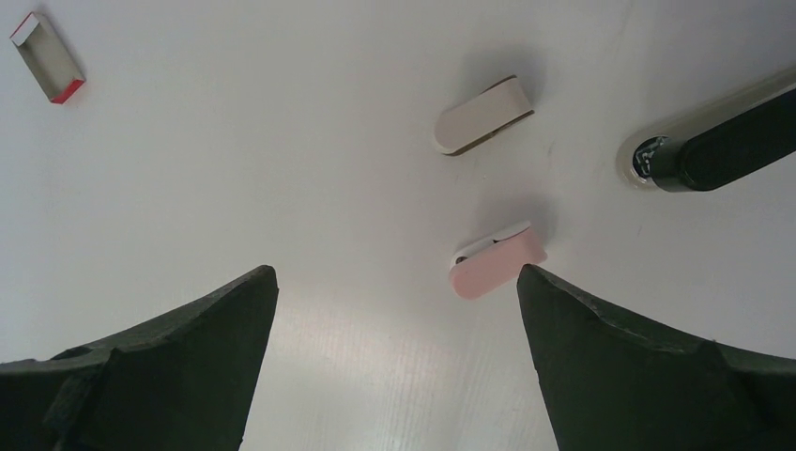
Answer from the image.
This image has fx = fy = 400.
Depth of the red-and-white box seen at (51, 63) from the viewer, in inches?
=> 13.9
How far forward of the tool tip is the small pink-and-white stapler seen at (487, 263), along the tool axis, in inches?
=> 2.3
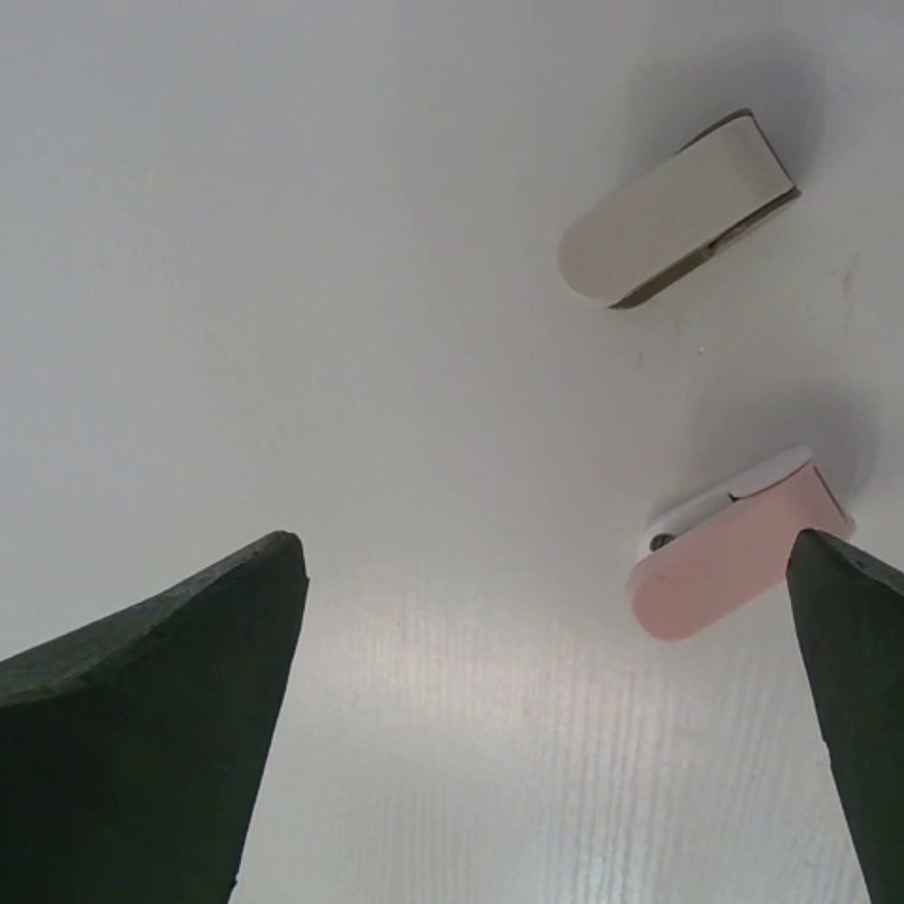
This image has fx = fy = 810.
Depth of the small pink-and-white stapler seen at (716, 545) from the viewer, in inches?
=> 8.6
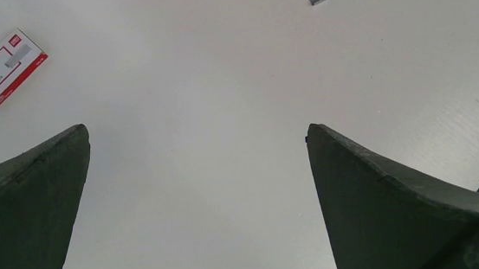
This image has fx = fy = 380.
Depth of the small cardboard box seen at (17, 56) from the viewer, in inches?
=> 13.2
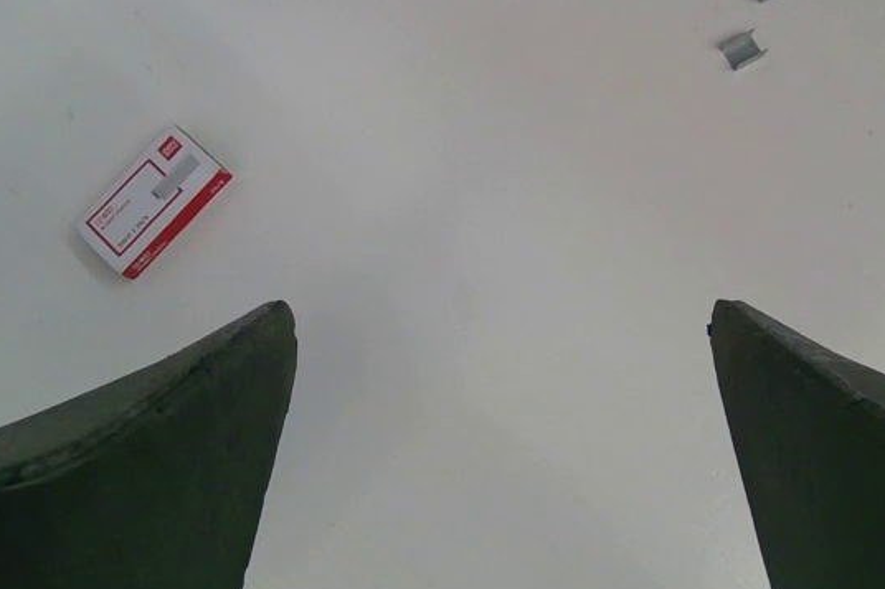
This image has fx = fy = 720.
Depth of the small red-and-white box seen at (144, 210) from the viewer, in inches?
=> 13.3
